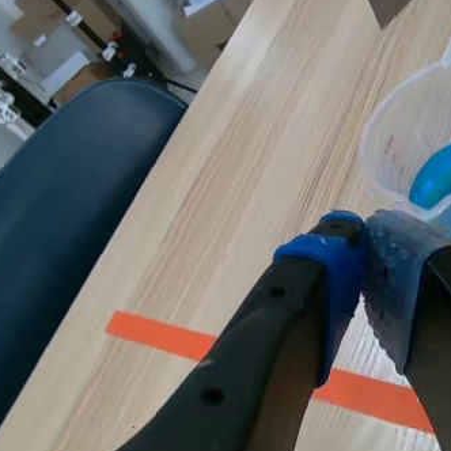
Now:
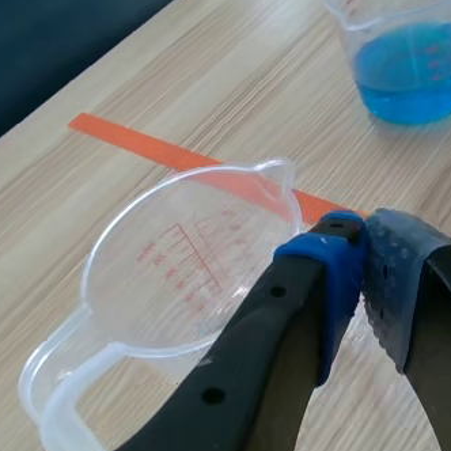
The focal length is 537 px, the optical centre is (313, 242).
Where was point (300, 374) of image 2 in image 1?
on the gripper
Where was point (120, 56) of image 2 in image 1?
[134, 228]
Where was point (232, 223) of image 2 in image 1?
out of view
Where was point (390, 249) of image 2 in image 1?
on the gripper
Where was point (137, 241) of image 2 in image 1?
out of view
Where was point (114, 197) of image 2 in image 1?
hidden
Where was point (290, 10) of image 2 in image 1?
[298, 129]
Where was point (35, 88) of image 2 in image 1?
[57, 280]
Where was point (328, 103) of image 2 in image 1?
hidden
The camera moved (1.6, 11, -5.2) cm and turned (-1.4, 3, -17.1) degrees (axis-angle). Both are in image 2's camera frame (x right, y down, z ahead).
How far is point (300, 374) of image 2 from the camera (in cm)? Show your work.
In image 1: it moves with the camera, so can't triangulate
Estimated depth: about 8.8 cm
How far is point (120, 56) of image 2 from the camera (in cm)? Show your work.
In image 1: (134, 228)
Lens distortion: small
With the camera's turn undone = (134, 228) rotated by (1.4, -3, 17.1) degrees = (117, 157)
Disparity in y = 157 - 56 = 101 px
Pixels from centre = 157 - 242 = -85 px
Depth = (focal length * move down - pixels from centre * move ahead) / disparity = (537 * 11 - (-85) * (-5.2)) / 101 = (5907 - 442) / 101 = 5465 / 101 = 54.1 cm
